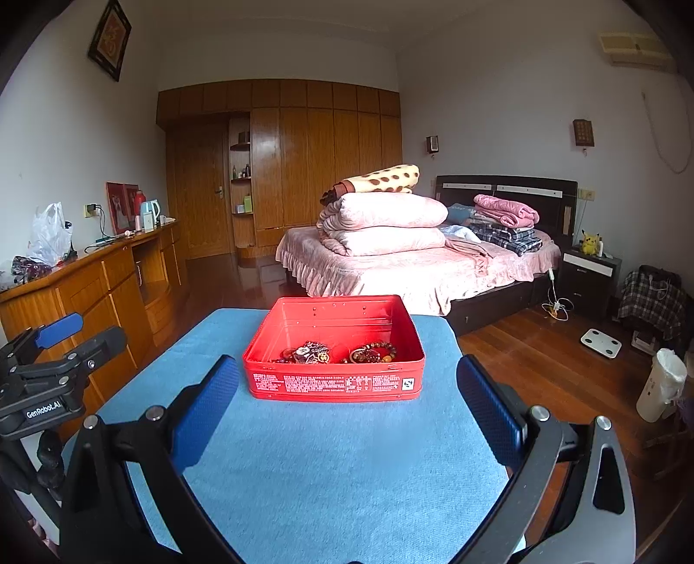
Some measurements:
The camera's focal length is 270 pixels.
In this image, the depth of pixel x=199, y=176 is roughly 3.27 m.
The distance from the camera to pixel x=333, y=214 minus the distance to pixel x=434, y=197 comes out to -1.90 m.
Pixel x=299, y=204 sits 3.50 m from the camera.
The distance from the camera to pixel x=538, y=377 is 1.00 m.
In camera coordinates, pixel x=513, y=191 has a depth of 2.18 m.
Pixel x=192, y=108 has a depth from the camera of 2.48 m.
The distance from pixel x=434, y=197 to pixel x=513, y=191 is 1.26 m.
